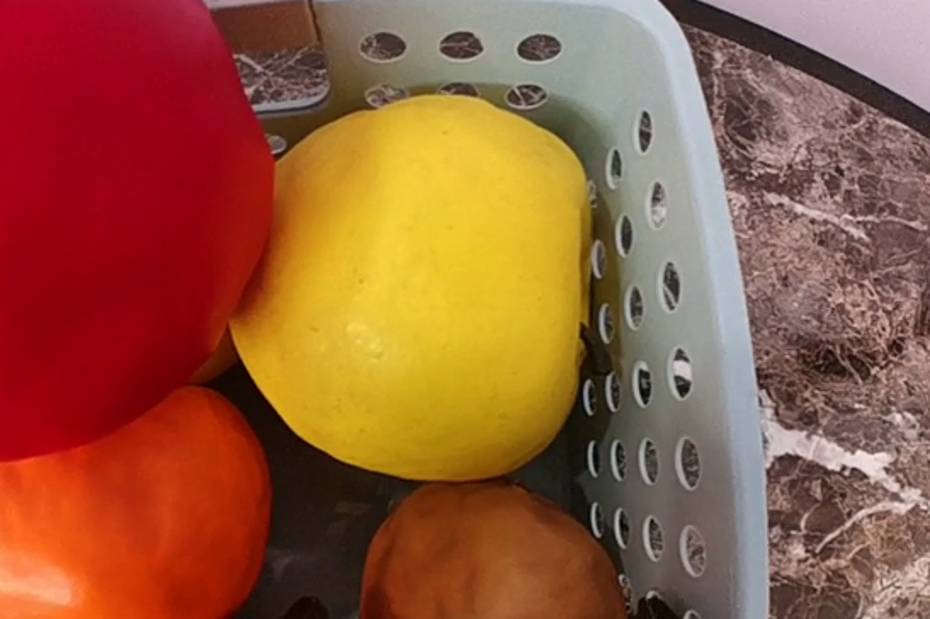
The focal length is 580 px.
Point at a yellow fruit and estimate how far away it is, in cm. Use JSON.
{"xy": [419, 289], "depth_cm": 8.4}
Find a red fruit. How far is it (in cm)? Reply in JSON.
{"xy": [87, 181], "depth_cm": 4.8}
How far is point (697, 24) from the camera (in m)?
0.195
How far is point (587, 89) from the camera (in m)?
0.108
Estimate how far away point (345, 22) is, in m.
0.093
